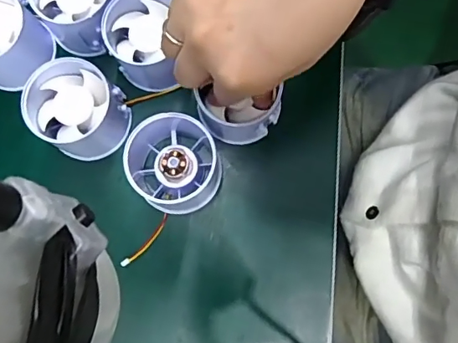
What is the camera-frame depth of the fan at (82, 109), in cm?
30.2
